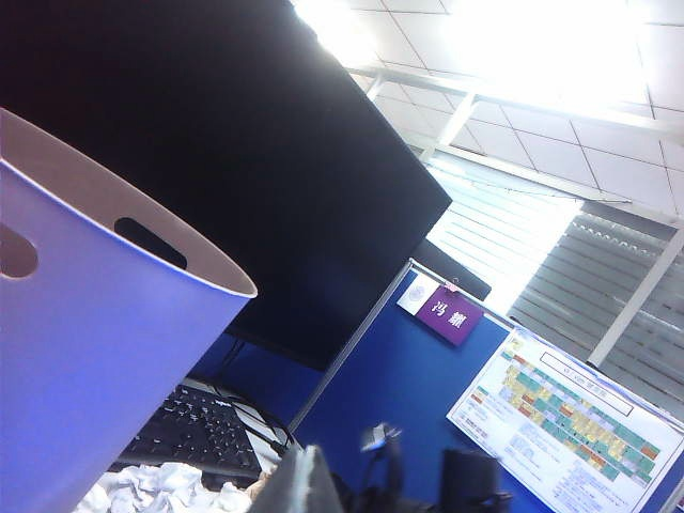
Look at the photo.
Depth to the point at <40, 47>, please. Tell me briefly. Close to 400 millimetres.
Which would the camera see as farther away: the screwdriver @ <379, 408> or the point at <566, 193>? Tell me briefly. I can't answer that: there isn't a screwdriver in the photo.
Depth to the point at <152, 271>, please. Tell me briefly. Around 215 millimetres.
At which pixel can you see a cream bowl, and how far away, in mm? I don't see the cream bowl anywhere in the frame.
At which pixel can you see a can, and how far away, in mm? <87, 364>, 222 millimetres
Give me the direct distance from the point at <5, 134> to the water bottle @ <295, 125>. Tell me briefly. I can't find the water bottle in this picture.
